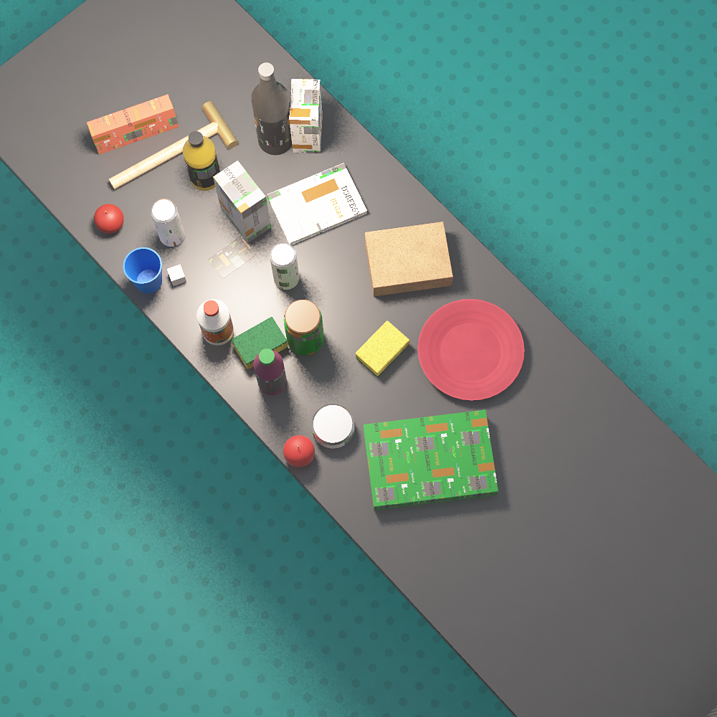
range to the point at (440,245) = 2.97 m.
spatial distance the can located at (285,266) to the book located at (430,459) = 0.48 m.
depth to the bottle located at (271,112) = 2.91 m.
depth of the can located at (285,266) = 2.87 m.
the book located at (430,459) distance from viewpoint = 2.85 m.
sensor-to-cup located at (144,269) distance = 3.01 m.
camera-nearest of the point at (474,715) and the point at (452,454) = The point at (452,454).
